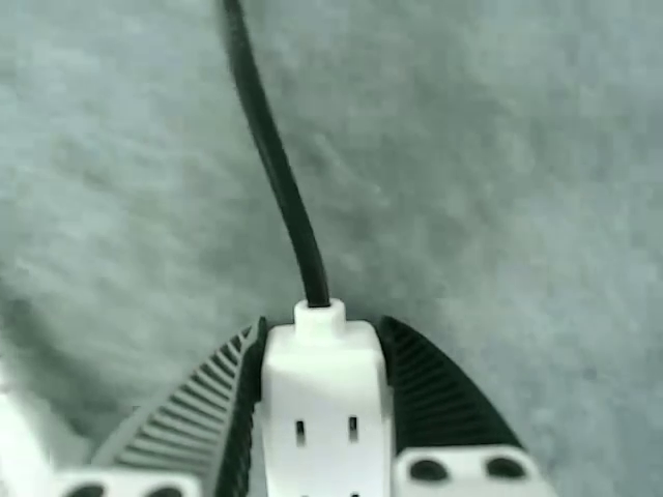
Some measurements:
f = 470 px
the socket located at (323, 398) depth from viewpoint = 10 cm
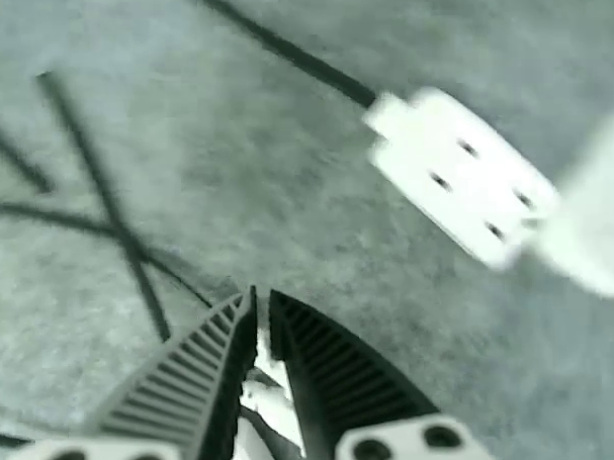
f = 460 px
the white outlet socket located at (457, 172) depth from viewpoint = 13 cm
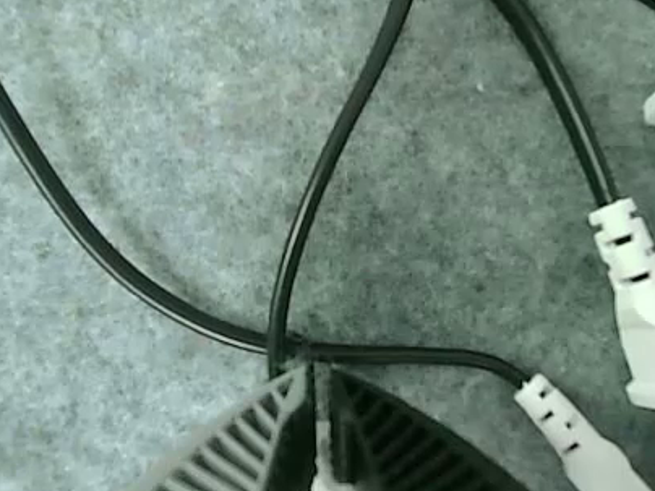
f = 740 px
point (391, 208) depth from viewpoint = 13 cm
